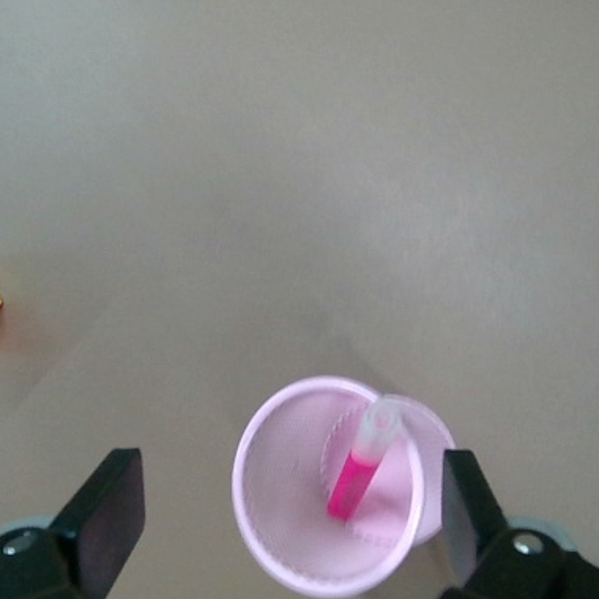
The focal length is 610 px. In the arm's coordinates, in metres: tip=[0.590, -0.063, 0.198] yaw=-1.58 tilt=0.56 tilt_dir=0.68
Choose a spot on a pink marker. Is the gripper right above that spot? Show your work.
Pink marker: pixel (380, 423)
Going straight down, the gripper lands at: (447, 484)
Error right in the picture ≈ -0.001 m
Error up in the picture ≈ 0.025 m
Picture right, in the arm's axes = (cos(yaw), sin(yaw)) = (cos(-1.58), sin(-1.58)) = (-0.009, -1.000)
Picture up, in the arm's axes = (-sin(yaw), cos(yaw)) = (1.000, -0.009)
Move = error right × picture right + error up × picture up = -0.001 × (-0.009, -1.000) + 0.025 × (1.000, -0.009) = (0.025, 0.001) m
Goal = tip + move = (0.590, -0.063) + (0.025, 0.001) = (0.615, -0.062) m
Distance to move = √(0.025² + 0.001²) = 0.025 m
Lined up (within 0.02 m)? 0.025 ≥ 0.02, so no
